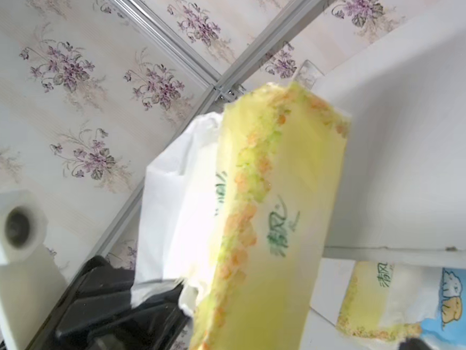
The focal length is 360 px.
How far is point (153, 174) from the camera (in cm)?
21.1
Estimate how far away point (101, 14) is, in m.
0.844
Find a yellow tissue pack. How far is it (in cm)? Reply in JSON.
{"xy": [282, 128], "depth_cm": 16.1}
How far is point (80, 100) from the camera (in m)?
0.793
